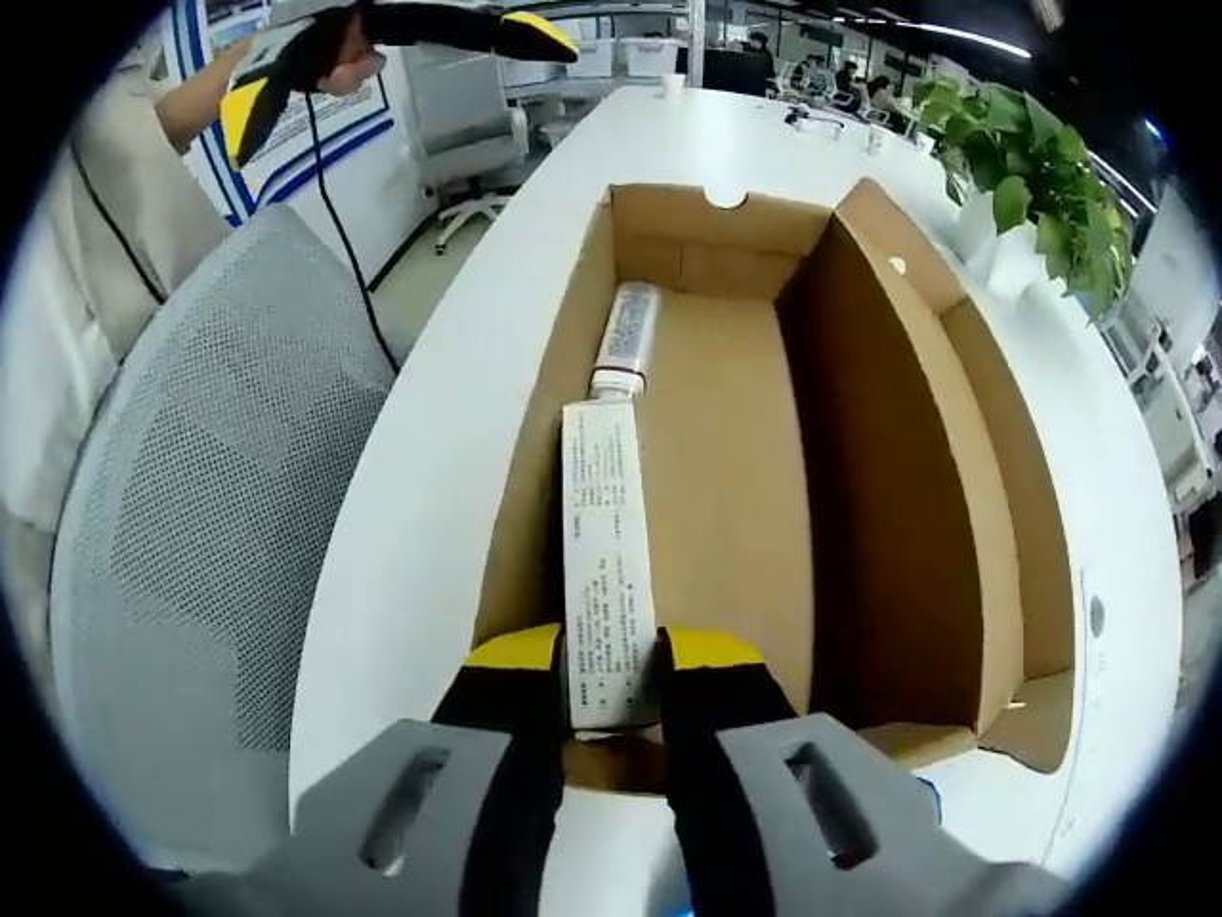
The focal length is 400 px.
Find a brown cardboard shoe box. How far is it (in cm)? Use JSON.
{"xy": [854, 514], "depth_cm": 17.1}
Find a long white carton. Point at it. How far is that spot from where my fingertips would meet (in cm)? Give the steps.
Where the fingertips would meet: at (646, 616), depth: about 12.8 cm
Long white carton: at (608, 597), depth: about 11.9 cm
Ahead = object depth - fingertip depth = 11.9 - 12.8 = -0.9 cm
Right of the fingertips: about -1.3 cm
Down from the fingertips: about -1.1 cm
Straight-line distance = sqrt(ahead^2 + right^2 + down^2) = sqrt((-0.9)^2 + (-1.3)^2 + (-1.1)^2) = 1.9 cm
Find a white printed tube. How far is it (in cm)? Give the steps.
Location: (621, 367)
Opposite edges: (605, 338), (652, 346)
Span in the image = sqrt((652 - 605)^2 + (346 - 338)^2) = 48 px
Physical span: about 2.7 cm
Depth = focal length * physical span / span in the image = 400 * 2.7 / 48 = 22.5 cm
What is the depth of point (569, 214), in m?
0.37
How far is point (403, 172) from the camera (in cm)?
148.5
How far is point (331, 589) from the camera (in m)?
0.18
